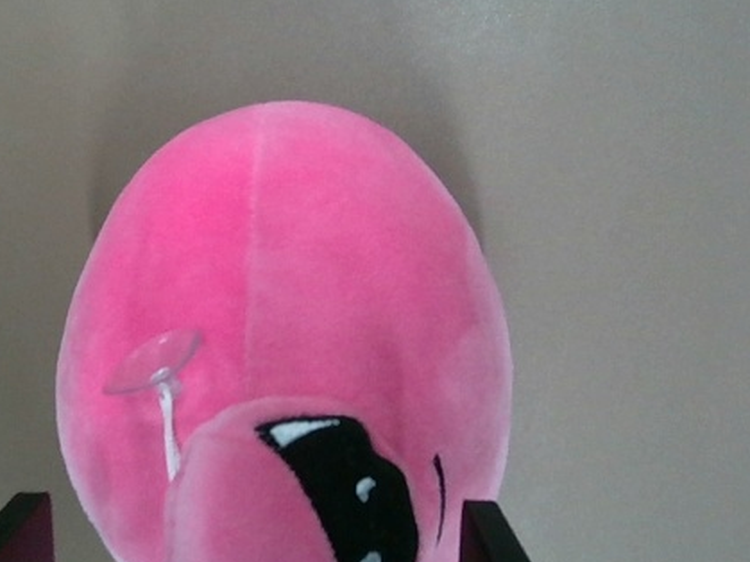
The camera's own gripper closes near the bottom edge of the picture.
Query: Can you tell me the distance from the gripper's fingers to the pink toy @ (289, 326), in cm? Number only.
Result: 5.2
